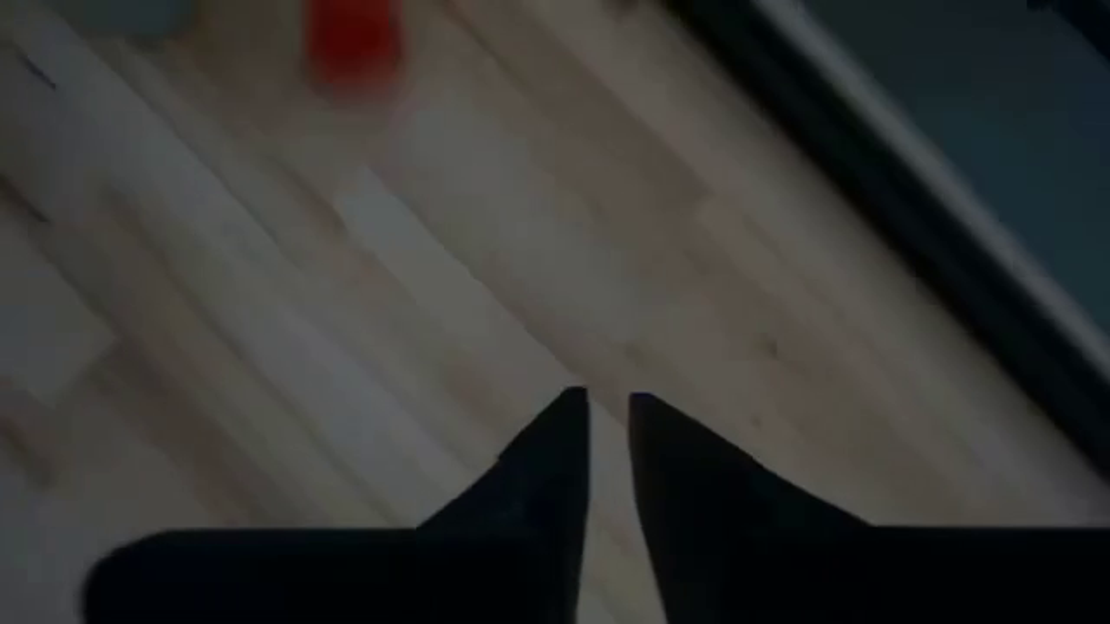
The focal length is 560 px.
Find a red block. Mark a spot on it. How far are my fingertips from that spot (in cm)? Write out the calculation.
Where the fingertips would meet: pixel (614, 410), depth: about 10.9 cm
Red block: pixel (352, 40), depth: about 22.4 cm
Forward = object depth - fingertip depth = 22.4 - 10.9 = 11.5 cm
Right of the fingertips: about -9.3 cm
Down from the fingertips: about -12.8 cm
Total distance = sqrt(forward^2 + right^2 + down^2) = sqrt(11.5^2 + (-9.3)^2 + (-12.8)^2) = 19.6 cm
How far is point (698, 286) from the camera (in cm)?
22.7
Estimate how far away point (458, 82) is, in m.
0.23
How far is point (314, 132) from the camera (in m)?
0.22
